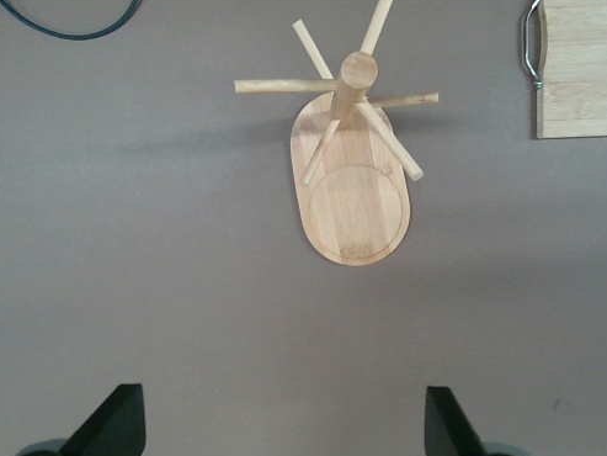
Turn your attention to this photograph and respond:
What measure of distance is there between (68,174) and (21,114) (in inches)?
3.66

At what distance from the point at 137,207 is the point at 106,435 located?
52.1cm

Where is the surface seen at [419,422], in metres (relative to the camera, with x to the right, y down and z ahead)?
(0.157, 0.264, 0.641)

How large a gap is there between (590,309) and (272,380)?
17.06 inches

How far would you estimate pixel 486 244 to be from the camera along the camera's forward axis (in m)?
0.614

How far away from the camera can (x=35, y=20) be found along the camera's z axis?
1.939 ft

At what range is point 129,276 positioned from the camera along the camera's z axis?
624 mm

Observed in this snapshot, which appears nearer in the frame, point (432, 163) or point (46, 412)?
point (432, 163)

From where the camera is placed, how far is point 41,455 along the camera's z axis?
0.112 meters

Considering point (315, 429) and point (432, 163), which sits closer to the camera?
point (432, 163)

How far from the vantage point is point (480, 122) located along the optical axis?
0.598 m

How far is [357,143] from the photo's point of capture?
592 millimetres

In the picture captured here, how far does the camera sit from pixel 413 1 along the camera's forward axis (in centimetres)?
58.4

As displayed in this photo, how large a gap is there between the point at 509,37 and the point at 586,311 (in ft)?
1.211

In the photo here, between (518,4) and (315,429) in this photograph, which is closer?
(518,4)

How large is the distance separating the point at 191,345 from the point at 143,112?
306 mm

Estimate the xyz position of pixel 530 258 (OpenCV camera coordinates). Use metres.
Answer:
(0.296, 0.040, 0.615)

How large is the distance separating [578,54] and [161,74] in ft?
1.676

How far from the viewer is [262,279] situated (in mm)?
622

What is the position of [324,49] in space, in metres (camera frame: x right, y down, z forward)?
(0.026, -0.220, 0.591)

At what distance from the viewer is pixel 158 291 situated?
0.625 metres
